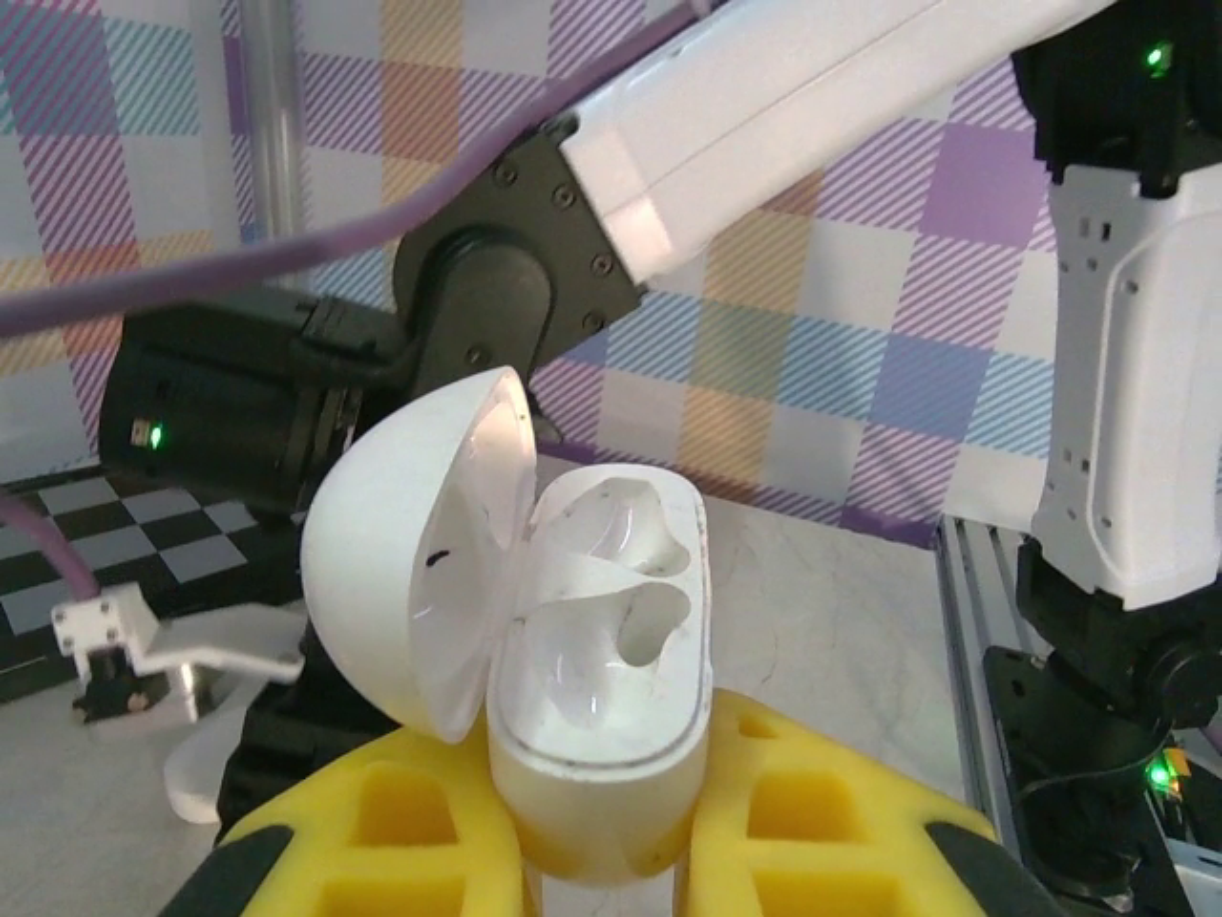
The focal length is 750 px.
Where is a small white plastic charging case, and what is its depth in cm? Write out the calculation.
Pixel: (461, 597)
Edge pixels: (369, 433), (703, 764)
Size in pixels = sqrt((703 - 369)^2 + (764 - 433)^2) = 470 px
Real size ≈ 4.2 cm
Depth = focal length * real size / size in pixels = 750 * 4.2 / 470 = 6.7 cm
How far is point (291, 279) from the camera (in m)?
0.845
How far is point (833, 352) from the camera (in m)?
0.700
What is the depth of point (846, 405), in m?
0.714
